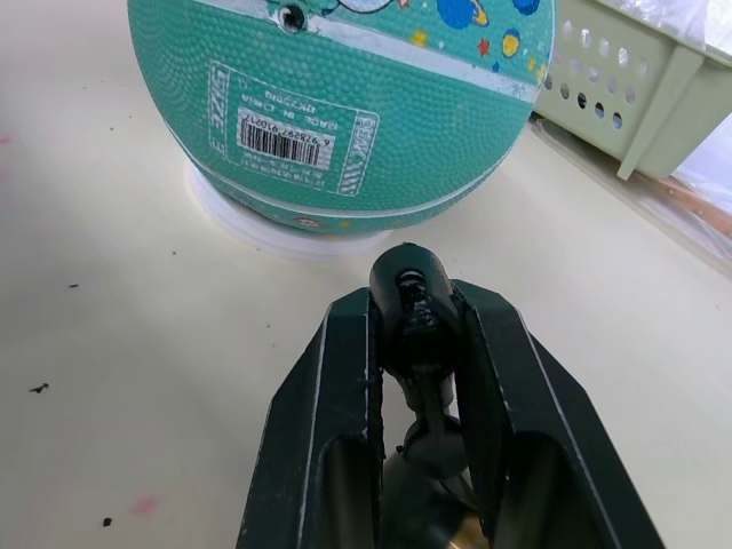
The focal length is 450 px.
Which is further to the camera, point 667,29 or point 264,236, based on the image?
point 667,29

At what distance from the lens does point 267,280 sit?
0.20m

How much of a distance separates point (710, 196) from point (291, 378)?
1.707 feet

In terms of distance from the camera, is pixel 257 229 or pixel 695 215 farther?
pixel 695 215

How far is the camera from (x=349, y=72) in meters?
0.12

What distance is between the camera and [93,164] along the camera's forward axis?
0.21m

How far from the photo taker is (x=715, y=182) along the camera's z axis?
1.502ft

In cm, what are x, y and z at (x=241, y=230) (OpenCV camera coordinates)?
(-5.9, -2.0, 21.3)

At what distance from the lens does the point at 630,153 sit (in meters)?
0.41

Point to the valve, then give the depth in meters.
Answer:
(294, 17), 0.111 meters

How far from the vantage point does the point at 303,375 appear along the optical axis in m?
0.07

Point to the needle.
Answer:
(408, 300)

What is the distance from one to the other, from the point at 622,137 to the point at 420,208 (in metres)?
0.34

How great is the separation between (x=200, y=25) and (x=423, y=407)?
0.11 meters

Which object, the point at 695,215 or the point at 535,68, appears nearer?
the point at 535,68

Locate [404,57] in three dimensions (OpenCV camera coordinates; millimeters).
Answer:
(10, -57, 119)

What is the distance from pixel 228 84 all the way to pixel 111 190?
0.372 feet

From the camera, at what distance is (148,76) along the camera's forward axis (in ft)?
0.48

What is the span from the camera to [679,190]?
1.422 ft
